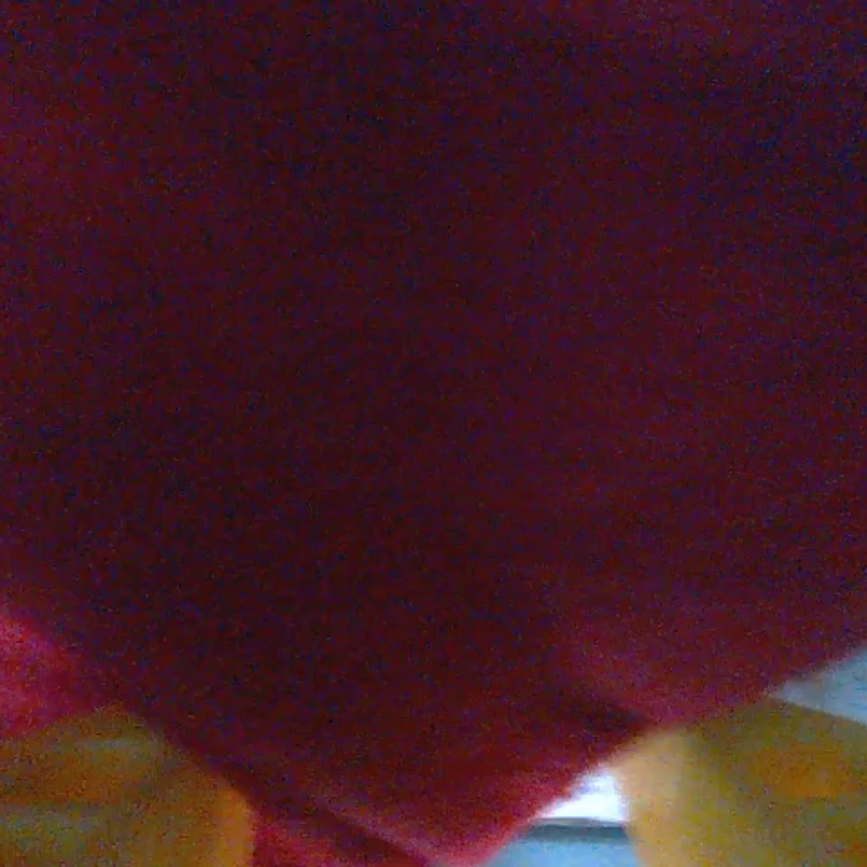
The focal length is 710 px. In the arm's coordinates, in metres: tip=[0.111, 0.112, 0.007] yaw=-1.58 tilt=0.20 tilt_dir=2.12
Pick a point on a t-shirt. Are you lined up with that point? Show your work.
T-shirt: at (419, 401)
Going straight down, the gripper lands at: (439, 703)
Error right in the picture ≈ -0.001 m
Error up in the picture ≈ 0.046 m
Picture right, in the arm's axes = (cos(yaw), sin(yaw)) = (cos(-1.58), sin(-1.58)) = (-0.009, -1.000)
Picture up, in the arm's axes = (-sin(yaw), cos(yaw)) = (1.000, -0.009)
Move = error right · picture right + error up · picture up = -0.001 · (-0.009, -1.000) + 0.046 · (1.000, -0.009) = (0.046, 0.001) m
Goal = tip + move = (0.111, 0.112) + (0.046, 0.001) = (0.157, 0.113) m
Length of the move = √(0.046² + 0.001²) = 0.046 m
Lined up (within 0.02 m)? 0.046 ≥ 0.02, so no
